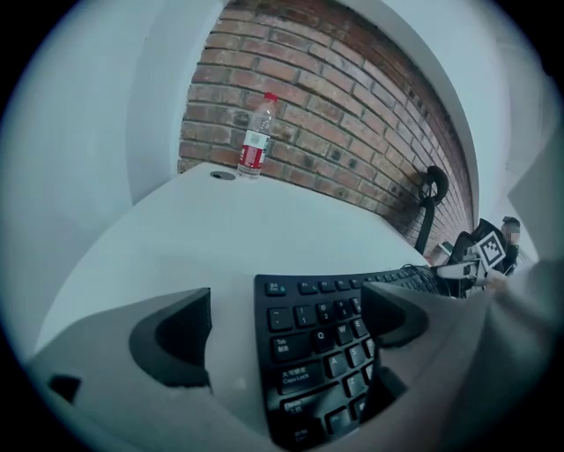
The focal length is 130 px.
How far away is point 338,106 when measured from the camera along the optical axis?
0.323 m

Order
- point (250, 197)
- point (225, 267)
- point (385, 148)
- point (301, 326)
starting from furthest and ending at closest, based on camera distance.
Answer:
1. point (385, 148)
2. point (250, 197)
3. point (225, 267)
4. point (301, 326)

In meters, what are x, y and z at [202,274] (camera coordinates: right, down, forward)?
(-0.076, 0.046, 0.107)

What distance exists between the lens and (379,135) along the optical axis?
383 millimetres

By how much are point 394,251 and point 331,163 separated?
1.118 ft

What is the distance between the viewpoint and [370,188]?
507 mm

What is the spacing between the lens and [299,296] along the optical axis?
0.100 m

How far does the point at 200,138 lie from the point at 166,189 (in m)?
0.244

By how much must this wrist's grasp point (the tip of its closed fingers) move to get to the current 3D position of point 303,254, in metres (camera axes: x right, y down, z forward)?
(0.017, -0.011, 0.068)

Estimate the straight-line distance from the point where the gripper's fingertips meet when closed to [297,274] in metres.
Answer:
0.036

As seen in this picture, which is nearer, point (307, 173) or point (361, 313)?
point (361, 313)

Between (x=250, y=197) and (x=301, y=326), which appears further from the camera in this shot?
(x=250, y=197)

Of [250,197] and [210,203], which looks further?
[250,197]

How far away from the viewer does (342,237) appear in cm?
25.6

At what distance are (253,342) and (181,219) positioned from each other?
6.42 inches

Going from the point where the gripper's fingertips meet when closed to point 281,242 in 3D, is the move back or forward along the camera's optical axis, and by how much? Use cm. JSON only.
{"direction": "forward", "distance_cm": 7.5}

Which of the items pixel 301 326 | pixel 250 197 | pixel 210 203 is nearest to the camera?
pixel 301 326

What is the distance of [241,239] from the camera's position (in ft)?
0.531

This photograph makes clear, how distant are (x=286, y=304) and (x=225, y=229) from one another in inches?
4.63

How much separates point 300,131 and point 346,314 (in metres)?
0.447

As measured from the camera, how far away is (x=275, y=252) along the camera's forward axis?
0.165 m

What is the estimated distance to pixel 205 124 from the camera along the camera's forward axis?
30.4 cm

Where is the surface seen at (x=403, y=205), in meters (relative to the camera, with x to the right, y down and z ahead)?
(0.648, -0.102, 0.592)

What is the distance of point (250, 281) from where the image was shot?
0.395ft

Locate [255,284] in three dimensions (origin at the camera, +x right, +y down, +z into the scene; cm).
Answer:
(-2.5, 5.0, 10.2)

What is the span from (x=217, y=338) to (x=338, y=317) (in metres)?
0.091

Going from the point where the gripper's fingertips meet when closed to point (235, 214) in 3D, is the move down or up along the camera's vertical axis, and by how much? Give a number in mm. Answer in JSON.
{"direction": "up", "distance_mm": 67}
